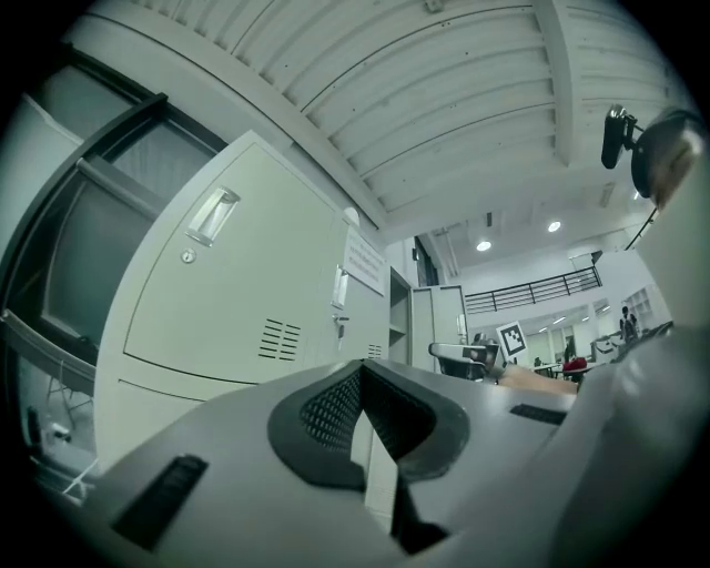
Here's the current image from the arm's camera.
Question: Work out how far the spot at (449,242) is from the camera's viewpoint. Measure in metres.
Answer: ~5.188 metres.

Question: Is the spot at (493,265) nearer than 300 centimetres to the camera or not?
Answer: No.

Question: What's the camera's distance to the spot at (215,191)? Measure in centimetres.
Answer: ~20.5 centimetres.

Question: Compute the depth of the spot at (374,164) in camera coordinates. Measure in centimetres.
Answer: ~129.3 centimetres.

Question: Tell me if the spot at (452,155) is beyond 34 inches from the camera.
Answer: Yes.

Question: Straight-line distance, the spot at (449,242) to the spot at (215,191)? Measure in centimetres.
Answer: ~612.5 centimetres.

